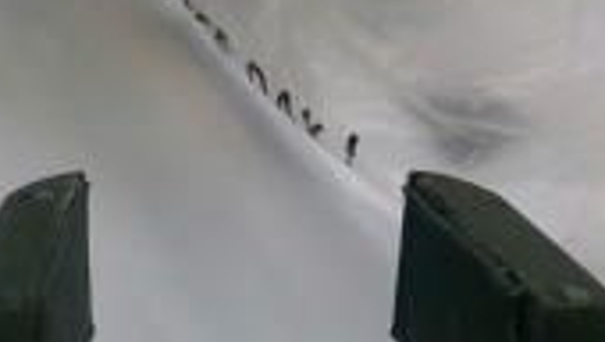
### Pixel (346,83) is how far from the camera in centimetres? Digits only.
22.9

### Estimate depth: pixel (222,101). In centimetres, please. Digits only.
28.1

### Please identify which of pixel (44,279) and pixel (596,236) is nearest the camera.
pixel (44,279)

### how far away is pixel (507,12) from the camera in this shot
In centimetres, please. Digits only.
19.4

